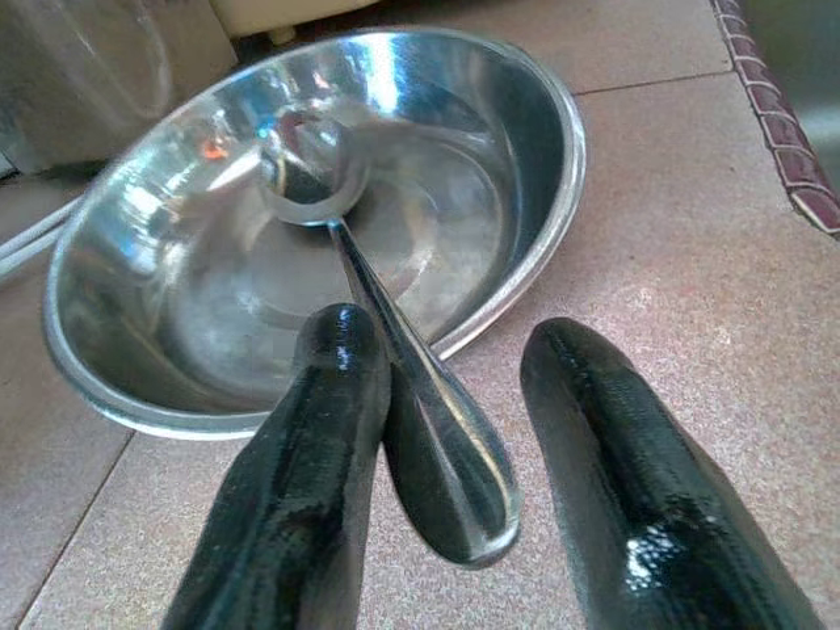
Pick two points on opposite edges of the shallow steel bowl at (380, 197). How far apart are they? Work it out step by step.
Physical span ≈ 17.1 cm
Edges: (46, 328), (579, 120)
Span in the image = sqrt((579 - 46)^2 + (328 - 120)^2) = 572 px
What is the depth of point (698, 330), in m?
0.138
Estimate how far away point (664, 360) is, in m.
0.136
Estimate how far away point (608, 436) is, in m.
0.067
